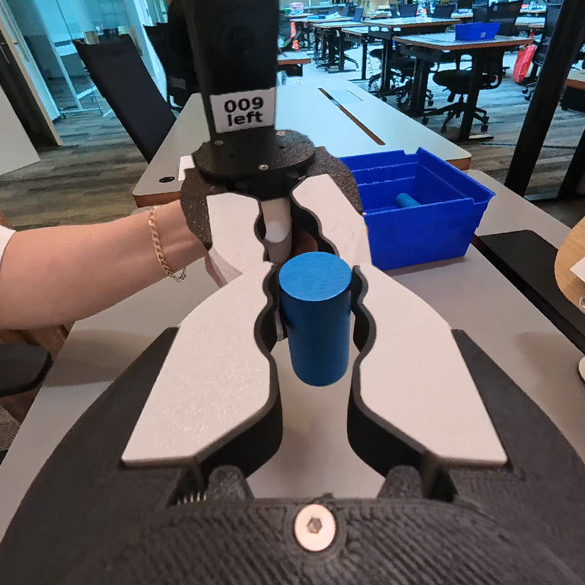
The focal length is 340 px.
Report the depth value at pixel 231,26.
16 cm

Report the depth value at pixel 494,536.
5 cm

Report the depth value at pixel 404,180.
62 cm

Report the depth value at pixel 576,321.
38 cm

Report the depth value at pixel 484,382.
8 cm

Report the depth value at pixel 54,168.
337 cm

